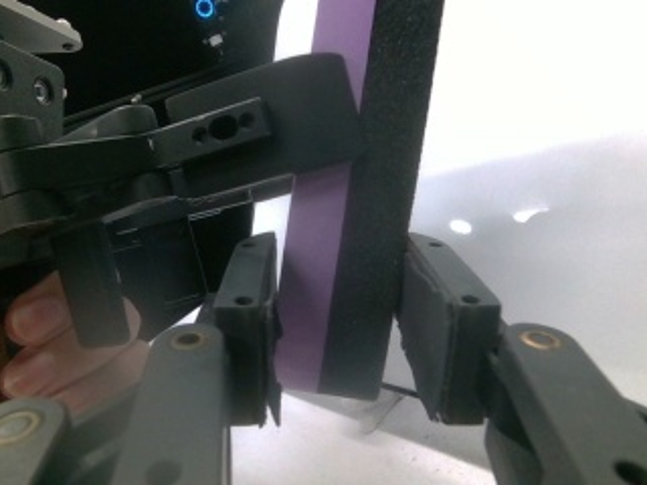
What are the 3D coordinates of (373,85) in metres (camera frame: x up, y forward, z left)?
(0.031, 0.089, -0.010)

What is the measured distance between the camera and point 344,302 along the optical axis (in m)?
0.095

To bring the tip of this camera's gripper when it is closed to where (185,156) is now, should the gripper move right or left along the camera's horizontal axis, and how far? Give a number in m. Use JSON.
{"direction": "left", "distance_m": 0.030}

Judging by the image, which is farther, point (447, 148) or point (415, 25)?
point (447, 148)

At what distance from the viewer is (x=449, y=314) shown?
74mm

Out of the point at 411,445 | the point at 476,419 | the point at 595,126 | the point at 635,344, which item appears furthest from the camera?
the point at 411,445

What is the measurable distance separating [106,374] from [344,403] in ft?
0.493

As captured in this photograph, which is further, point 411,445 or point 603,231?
point 411,445

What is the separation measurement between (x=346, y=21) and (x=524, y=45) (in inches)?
5.43

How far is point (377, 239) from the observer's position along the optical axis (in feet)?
0.308

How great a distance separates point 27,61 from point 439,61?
182mm

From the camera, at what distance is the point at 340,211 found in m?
0.092

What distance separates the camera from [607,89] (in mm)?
163

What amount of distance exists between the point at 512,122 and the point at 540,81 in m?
0.018

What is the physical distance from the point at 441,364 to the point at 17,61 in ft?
0.504

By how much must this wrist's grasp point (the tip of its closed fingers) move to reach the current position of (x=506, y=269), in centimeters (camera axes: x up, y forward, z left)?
(-0.2, 6.4, -6.9)

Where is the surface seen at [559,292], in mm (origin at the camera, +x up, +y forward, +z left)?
(-18, 161, -84)

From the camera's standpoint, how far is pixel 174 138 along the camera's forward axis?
86 mm

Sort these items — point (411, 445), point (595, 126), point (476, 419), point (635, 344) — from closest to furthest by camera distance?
point (476, 419) → point (635, 344) → point (595, 126) → point (411, 445)

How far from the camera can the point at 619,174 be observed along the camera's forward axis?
0.507 ft

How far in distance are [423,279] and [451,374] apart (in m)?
0.018

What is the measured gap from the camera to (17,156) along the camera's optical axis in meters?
0.074

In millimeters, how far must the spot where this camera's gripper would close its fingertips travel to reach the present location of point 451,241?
101

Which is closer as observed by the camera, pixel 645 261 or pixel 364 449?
pixel 645 261

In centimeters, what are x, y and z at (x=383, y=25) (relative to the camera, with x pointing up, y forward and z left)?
(4.3, 8.7, -1.2)

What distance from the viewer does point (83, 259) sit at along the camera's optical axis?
3.82 inches

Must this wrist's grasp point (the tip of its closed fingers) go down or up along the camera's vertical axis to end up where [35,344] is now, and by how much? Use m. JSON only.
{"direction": "down", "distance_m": 0.021}
